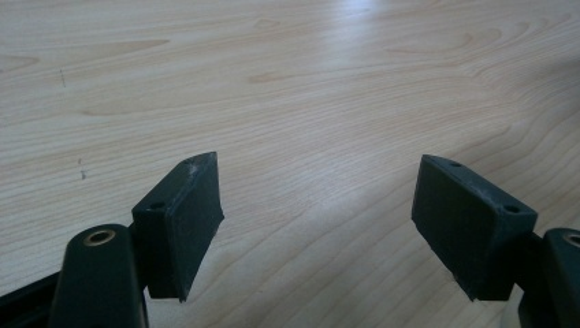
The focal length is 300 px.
distance from camera to the surface at [45, 21] (mm) ... 189
the surface at [383, 96] depth (mm) ... 196
straight-line distance the surface at [428, 99] to the surface at [45, 88] (mm) ... 230
the surface at [426, 291]–the surface at [45, 21] distance (mm) ... 267
